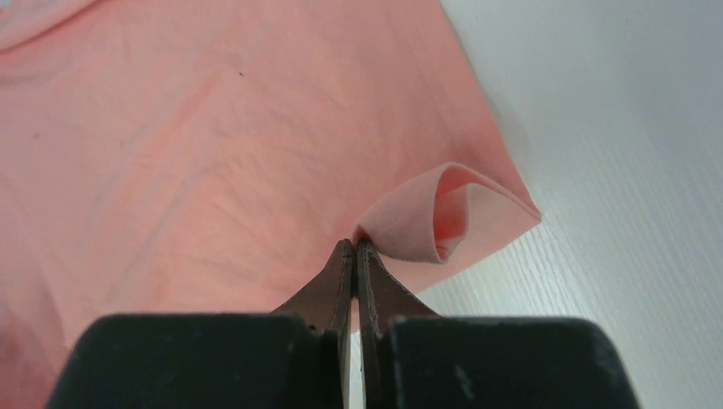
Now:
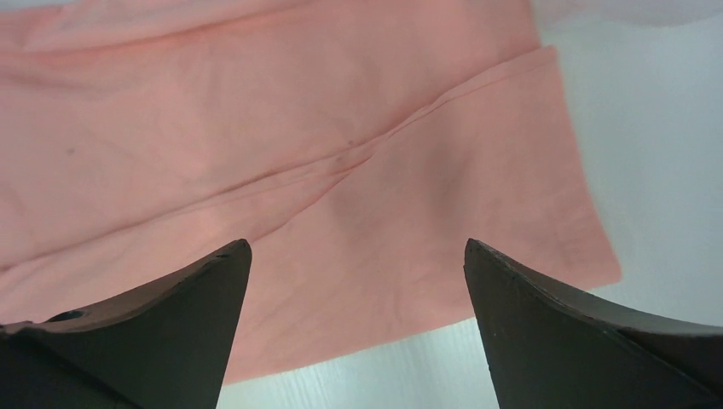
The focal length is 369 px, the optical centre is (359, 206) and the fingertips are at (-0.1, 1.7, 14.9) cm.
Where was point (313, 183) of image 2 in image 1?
[220, 120]
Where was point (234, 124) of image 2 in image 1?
[147, 82]
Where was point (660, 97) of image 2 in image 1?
out of view
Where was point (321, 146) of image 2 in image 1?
[219, 84]
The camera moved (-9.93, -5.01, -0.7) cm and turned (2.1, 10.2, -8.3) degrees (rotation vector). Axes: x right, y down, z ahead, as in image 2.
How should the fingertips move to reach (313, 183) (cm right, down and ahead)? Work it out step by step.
Match in image 1: (220, 120)
Lens distortion: small
With the camera's turn undone = (220, 120) rotated by (-2.1, -10.2, 8.3) degrees = (155, 102)
Shift in x = 155 − 313 = -158 px
Pixels from centre = 155 − 359 = -204 px
Depth = (focal length × move right − pixels from centre × move ahead) / shift = (369 × (-9.93) − (-204) × (-0.7)) / (-158) = (-3664.17 − 142.8) / (-158) = -3806.97 / (-158) = 24.1 cm
Right of the camera = (x − centre x) × depth / focal length = (313 − 359) × 24.1 / 369 = -3.0 cm
Down from the camera = (y − centre y) × depth / focal length = (183 − 206) × 24.1 / 369 = -1.5 cm
From the fingertips = (right, down, depth) − fingertips = (-3.0, -1.5, 24.1) − (-0.1, 1.7, 14.9) = (-2.9, -3.2, 9.2) cm
Is that point where the fingertips would close? no
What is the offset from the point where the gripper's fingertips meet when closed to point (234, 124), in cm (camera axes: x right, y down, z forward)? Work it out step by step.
Match in image 1: (147, 82)
Lens distortion: small
With the camera's turn undone = (147, 82) rotated by (-2.1, -10.2, 8.3) degrees = (76, 45)
Shift in x = 76 − 234 = -158 px
Pixels from centre = 76 − 359 = -283 px
Depth = (focal length × move right − pixels from centre × move ahead) / shift = (369 × (-9.93) − (-283) × (-0.7)) / (-158) = (-3664.17 − 198.1) / (-158) = -3862.27 / (-158) = 24.4 cm
Right of the camera = (x − centre x) × depth / focal length = (234 − 359) × 24.4 / 369 = -8.3 cm
Down from the camera = (y − centre y) × depth / focal length = (124 − 206) × 24.4 / 369 = -5.4 cm
From the fingertips = (right, down, depth) − fingertips = (-8.3, -5.4, 24.4) − (-0.1, 1.7, 14.9) = (-8.2, -7.1, 9.5) cm
Is that point where the fingertips would close? no
